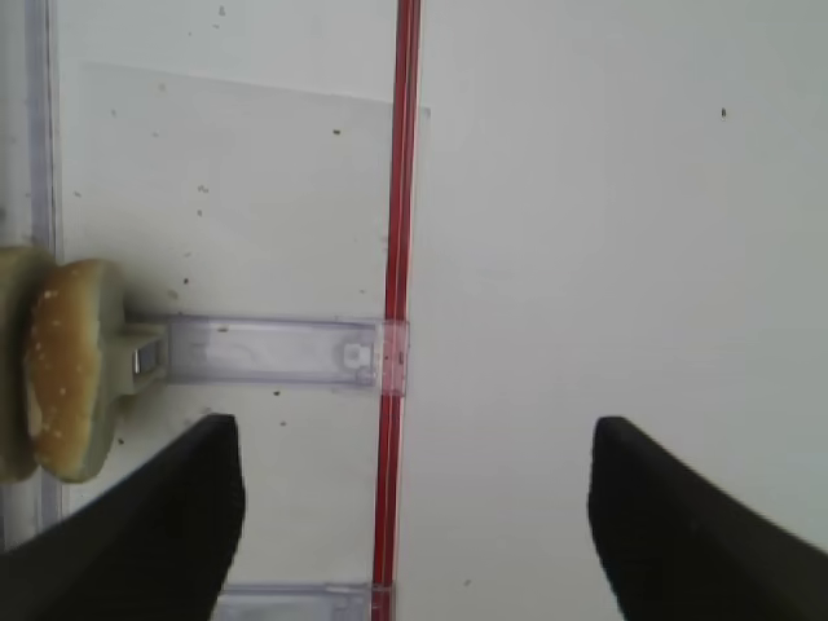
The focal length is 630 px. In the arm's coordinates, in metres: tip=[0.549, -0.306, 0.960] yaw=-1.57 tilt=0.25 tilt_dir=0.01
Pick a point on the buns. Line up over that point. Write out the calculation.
Buns: at (73, 370)
Going straight down, the gripper lands at: (414, 307)
Error right in the picture ≈ -0.120 m
Error up in the picture ≈ -0.010 m
Picture right, in the arm's axes = (cos(yaw), sin(yaw)) = (cos(-1.57), sin(-1.57)) = (0.001, -1.000)
Picture up, in the arm's axes = (-sin(yaw), cos(yaw)) = (1.000, 0.001)
Move = error right × picture right + error up × picture up = -0.120 × (0.001, -1.000) + (-0.010) × (1.000, 0.001) = (-0.010, 0.120) m
Goal = tip + move = (0.549, -0.306) + (-0.010, 0.120) = (0.539, -0.186) m
Distance to move = √((-0.010)² + 0.120²) = 0.120 m
Lined up to begin with (within 0.02 m)? 0.120 ≥ 0.02, so no
